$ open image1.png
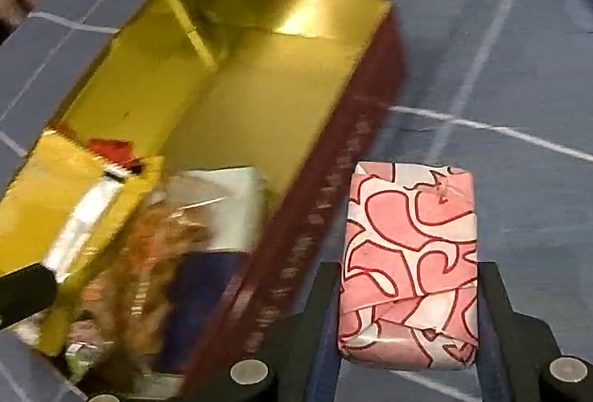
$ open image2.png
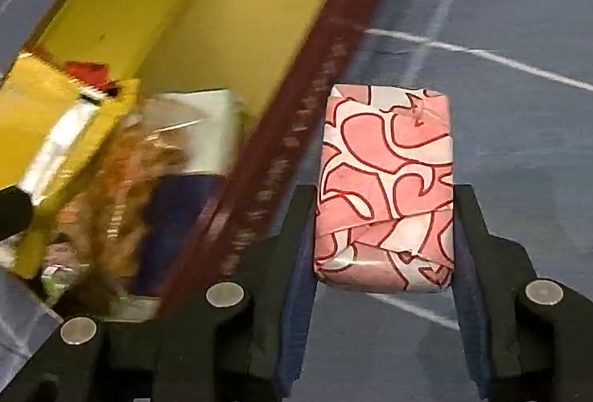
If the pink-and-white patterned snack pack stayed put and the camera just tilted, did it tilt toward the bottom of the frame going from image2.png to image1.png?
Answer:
no
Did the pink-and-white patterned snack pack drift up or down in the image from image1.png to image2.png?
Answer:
up
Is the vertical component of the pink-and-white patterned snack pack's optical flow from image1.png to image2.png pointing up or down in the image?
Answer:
up
